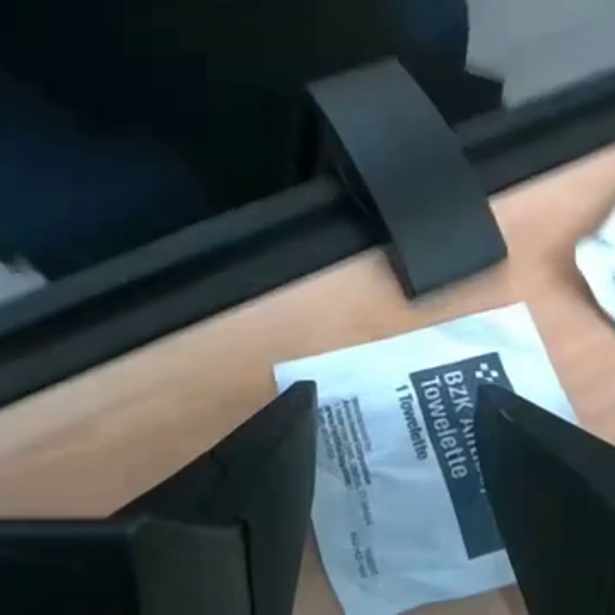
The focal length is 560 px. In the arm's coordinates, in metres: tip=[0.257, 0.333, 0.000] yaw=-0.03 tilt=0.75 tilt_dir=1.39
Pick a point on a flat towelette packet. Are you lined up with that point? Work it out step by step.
Flat towelette packet: pixel (421, 451)
Where the gripper would land if it went straight down: (394, 413)
Offset right in the picture ≈ 0.005 m
Offset up in the picture ≈ -0.008 m
Picture right, in the arm's axes = (cos(yaw), sin(yaw)) = (cos(-0.03), sin(-0.03)) = (1.000, -0.030)
Picture up, in the arm's axes = (-sin(yaw), cos(yaw)) = (0.030, 1.000)
Move = offset right × picture right + offset up × picture up = 0.005 × (1.000, -0.030) + (-0.008) × (0.030, 1.000) = (0.005, -0.008) m
New position = tip + move = (0.257, 0.333) + (0.005, -0.008) = (0.262, 0.325) m
Length of the move = √(0.005² + (-0.008)²) = 0.009 m
Lined up (within 0.02 m)? 0.009 < 0.02, so yes
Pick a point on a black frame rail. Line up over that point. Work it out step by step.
Black frame rail: pixel (140, 275)
Where the gripper would land if it went straight down: (394, 413)
Offset right in the picture ≈ -0.055 m
Offset up in the picture ≈ 0.027 m
Picture right, in the arm's axes = (cos(yaw), sin(yaw)) = (cos(-0.03), sin(-0.03)) = (1.000, -0.030)
Picture up, in the arm's axes = (-sin(yaw), cos(yaw)) = (0.030, 1.000)
Move = offset right × picture right + offset up × picture up = -0.055 × (1.000, -0.030) + 0.027 × (0.030, 1.000) = (-0.054, 0.029) m
New position = tip + move = (0.257, 0.333) + (-0.054, 0.029) = (0.203, 0.362) m
Length of the move = √((-0.054)² + 0.029²) = 0.061 m
Lined up to begin with (within 0.02 m)? 0.061 ≥ 0.02, so no
